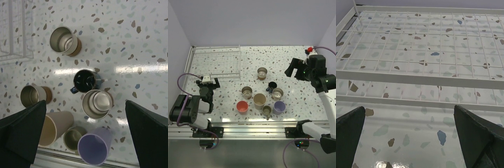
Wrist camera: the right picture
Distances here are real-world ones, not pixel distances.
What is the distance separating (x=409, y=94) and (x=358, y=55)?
0.16 meters

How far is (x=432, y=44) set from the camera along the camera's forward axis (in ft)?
1.17

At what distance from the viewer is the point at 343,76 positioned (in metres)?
0.19

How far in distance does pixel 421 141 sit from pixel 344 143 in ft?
0.43

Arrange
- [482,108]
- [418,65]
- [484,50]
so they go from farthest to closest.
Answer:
[484,50]
[418,65]
[482,108]

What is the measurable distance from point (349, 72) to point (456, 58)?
217mm

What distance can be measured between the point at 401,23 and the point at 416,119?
29.0 cm

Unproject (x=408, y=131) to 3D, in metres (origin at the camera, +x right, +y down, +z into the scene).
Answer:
(-0.017, 0.071, 0.226)

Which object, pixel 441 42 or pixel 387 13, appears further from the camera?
pixel 387 13

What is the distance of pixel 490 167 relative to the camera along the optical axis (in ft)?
0.26

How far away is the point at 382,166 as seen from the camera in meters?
0.20

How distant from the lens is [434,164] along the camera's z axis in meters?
0.20

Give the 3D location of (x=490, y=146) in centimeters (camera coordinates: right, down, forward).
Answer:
(3.6, 3.2, 7.8)

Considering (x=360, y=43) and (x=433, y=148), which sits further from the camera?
(x=360, y=43)

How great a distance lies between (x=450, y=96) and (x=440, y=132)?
2.69 inches

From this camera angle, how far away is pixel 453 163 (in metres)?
0.20

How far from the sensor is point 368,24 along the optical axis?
41.2 centimetres

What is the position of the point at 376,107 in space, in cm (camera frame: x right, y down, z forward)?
(-7.3, 3.9, 25.2)

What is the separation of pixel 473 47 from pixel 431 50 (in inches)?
3.81

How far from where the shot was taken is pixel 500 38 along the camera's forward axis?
37.0cm

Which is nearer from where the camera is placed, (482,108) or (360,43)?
(482,108)

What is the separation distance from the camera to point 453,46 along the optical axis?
35.1cm

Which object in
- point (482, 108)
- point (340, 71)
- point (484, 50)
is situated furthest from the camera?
point (484, 50)
